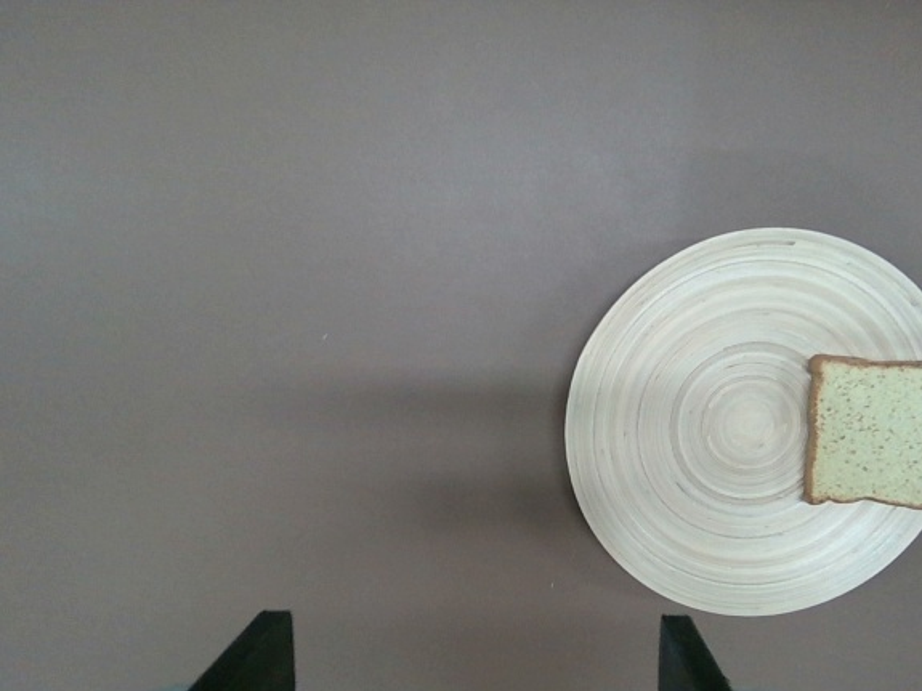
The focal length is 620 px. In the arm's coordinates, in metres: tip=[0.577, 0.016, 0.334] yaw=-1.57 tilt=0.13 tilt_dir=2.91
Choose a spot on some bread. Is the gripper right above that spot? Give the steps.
Bread: pixel (914, 432)
Going straight down, the gripper lands at: (517, 379)
Gap right in the image ≈ 0.291 m
Gap up in the image ≈ -0.033 m
Image right, in the arm's axes = (cos(yaw), sin(yaw)) = (cos(-1.57), sin(-1.57)) = (0.001, -1.000)
Image up, in the arm's axes = (-sin(yaw), cos(yaw)) = (1.000, 0.001)
Move = gap right × image right + gap up × image up = 0.291 × (0.001, -1.000) + (-0.033) × (1.000, 0.001) = (-0.033, -0.291) m
New position = tip + move = (0.577, 0.016) + (-0.033, -0.291) = (0.544, -0.275) m
Length of the move = √((-0.033)² + (-0.291)²) = 0.293 m
Lined up (within 0.02 m)? 0.293 ≥ 0.02, so no
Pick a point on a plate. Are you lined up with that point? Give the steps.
Plate: pixel (707, 432)
Going straight down, the gripper lands at: (517, 379)
Gap right in the image ≈ 0.151 m
Gap up in the image ≈ -0.043 m
Image right, in the arm's axes = (cos(yaw), sin(yaw)) = (cos(-1.57), sin(-1.57)) = (0.001, -1.000)
Image up, in the arm's axes = (-sin(yaw), cos(yaw)) = (1.000, 0.001)
Move = gap right × image right + gap up × image up = 0.151 × (0.001, -1.000) + (-0.043) × (1.000, 0.001) = (-0.043, -0.151) m
New position = tip + move = (0.577, 0.016) + (-0.043, -0.151) = (0.534, -0.135) m
Length of the move = √((-0.043)² + (-0.151)²) = 0.157 m
Lined up (within 0.02 m)? 0.157 ≥ 0.02, so no
